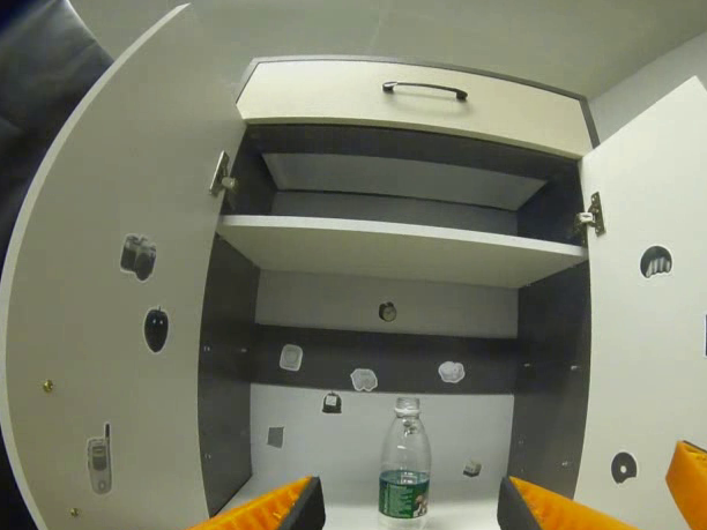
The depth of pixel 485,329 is 61.0 centimetres.
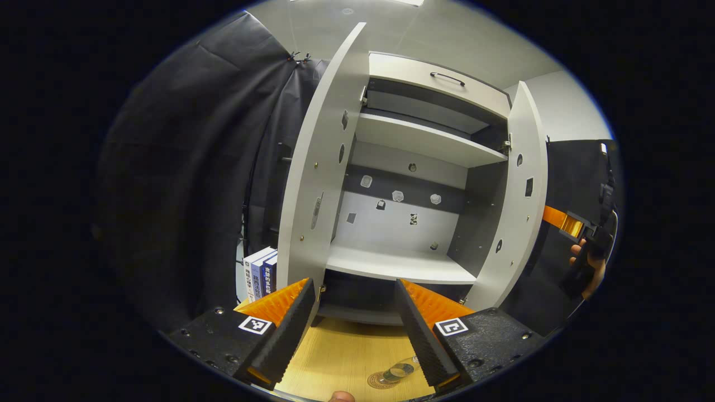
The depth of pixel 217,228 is 50.4 centimetres.
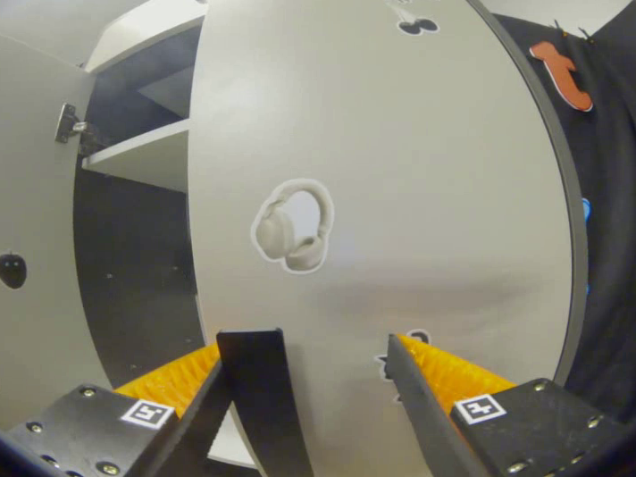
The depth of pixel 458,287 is 15.4 centimetres.
